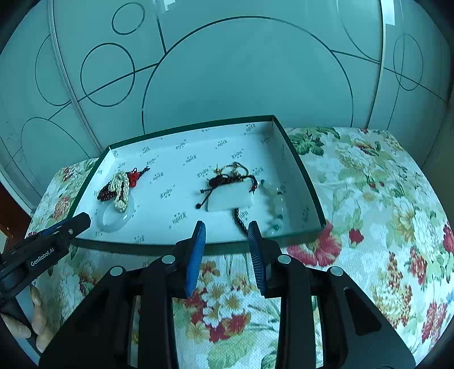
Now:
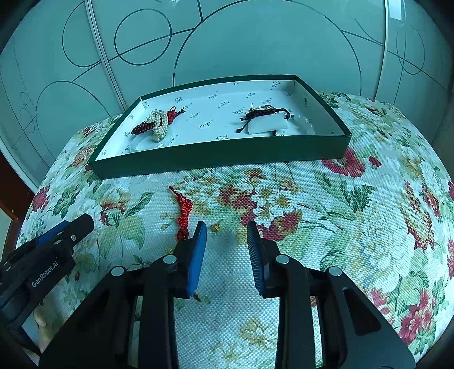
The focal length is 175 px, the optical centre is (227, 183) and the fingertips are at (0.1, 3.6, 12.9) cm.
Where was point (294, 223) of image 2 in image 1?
[241, 325]
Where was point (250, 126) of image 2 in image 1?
[211, 201]
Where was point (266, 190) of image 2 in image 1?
[218, 289]
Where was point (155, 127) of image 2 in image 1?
[117, 196]
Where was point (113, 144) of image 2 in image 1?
[84, 205]
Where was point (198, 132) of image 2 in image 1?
[158, 204]
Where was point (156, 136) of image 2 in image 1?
[118, 207]
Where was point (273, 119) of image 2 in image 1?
[237, 192]
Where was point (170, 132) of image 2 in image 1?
[131, 203]
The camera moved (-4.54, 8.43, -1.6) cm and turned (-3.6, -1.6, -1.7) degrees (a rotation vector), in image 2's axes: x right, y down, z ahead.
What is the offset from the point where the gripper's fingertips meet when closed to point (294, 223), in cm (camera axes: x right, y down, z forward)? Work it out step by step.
Same point in image 1: (241, 325)
Lens distortion: too large to triangulate
Estimated depth ≈ 14.0 cm
Right of the camera ≈ 5.8 cm
Down from the camera ≈ 3.4 cm
From the fingertips = (right, down, depth) - fingertips = (5.8, 3.4, 14.0) - (0.1, 3.6, 12.9) = (5.7, -0.2, 1.1) cm
Would closing now pinch that exact spot? no
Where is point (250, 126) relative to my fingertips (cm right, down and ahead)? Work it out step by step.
Same point in image 1: (211, 201)
Lens distortion: small
With the camera's turn undone = (211, 201) rotated by (3.6, 1.6, 1.7) degrees = (216, 190)
Parallax in y = 190 - 126 = 64 px
Pixels from centre = 190 - 183 = 7 px
Depth = (focal length · move down - pixels from centre · move ahead) / parallax = (175 · 8.43 - 7 · (-1.6)) / 64 = (1475.25 - (-11.2)) / 64 = 1486.45 / 64 = 23.2 cm
Right of the camera ≈ 3.3 cm
Down from the camera ≈ -7.8 cm
From the fingertips = (right, down, depth) - fingertips = (3.3, -7.8, 23.2) - (0.1, 3.6, 12.9) = (3.2, -11.4, 10.3) cm
Would closing now pinch that exact spot? no
